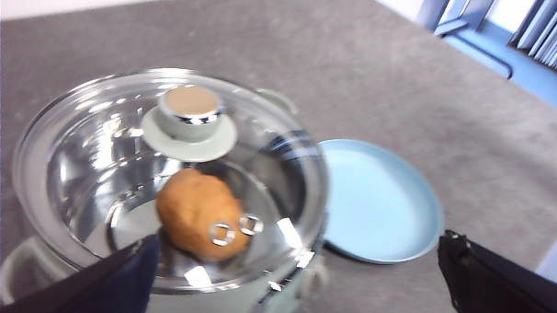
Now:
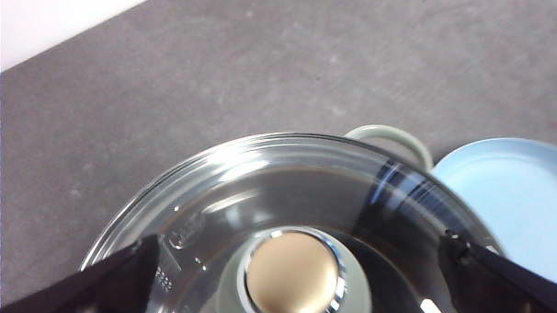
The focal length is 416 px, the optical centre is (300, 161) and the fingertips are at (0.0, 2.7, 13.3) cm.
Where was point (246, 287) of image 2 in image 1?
[164, 101]
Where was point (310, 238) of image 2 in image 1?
[206, 93]
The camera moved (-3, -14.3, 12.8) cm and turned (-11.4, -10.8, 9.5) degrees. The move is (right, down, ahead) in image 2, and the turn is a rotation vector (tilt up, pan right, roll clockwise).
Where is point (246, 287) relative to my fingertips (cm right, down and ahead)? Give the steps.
In image 1: (164, 101)
Lens distortion: small
Corrected for the turn = (164, 101) rotated by (11.4, 10.8, -9.5) degrees = (228, 35)
Disparity in y = 35 − 287 = -252 px
Pixels from centre = 35 − 161 = -126 px
Depth = (focal length × move down − pixels from centre × move ahead) ÷ disparity = (416 × (-14.3) − (-126) × 12.8) ÷ (-252) = (-5948.8 − (-1612.8)) ÷ (-252) = -4336 ÷ (-252) = 17.2 cm
Right of the camera = (x − centre x) × depth ÷ focal length = (246 − 300) × 17.2 ÷ 416 = -2.2 cm
Down from the camera = (y − centre y) × depth ÷ focal length = (287 − 161) × 17.2 ÷ 416 = 5.2 cm
Offset = (right, down, depth) − fingertips = (-2.2, 5.2, 17.2) − (0.0, 2.7, 13.3) = (-2.2, 2.5, 3.9) cm
Between the fingers? no
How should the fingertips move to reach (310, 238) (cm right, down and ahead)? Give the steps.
In image 1: (206, 93)
Lens distortion: small
Corrected for the turn = (206, 93) rotated by (11.4, 10.8, -9.5) degrees = (266, 18)
Disparity in y = 18 − 238 = -220 px
Pixels from centre = 18 − 161 = -143 px
Depth = (focal length × move down − pixels from centre × move ahead) ÷ disparity = (416 × (-14.3) − (-143) × 12.8) ÷ (-220) = (-5948.8 − (-1830.4)) ÷ (-220) = -4118.4 ÷ (-220) = 18.7 cm
Right of the camera = (x − centre x) × depth ÷ focal length = (310 − 300) × 18.7 ÷ 416 = 0.4 cm
Down from the camera = (y − centre y) × depth ÷ focal length = (238 − 161) × 18.7 ÷ 416 = 3.5 cm
Offset = (right, down, depth) − fingertips = (0.4, 3.5, 18.7) − (0.0, 2.7, 13.3) = (0.4, 0.8, 5.4) cm
Between the fingers? no
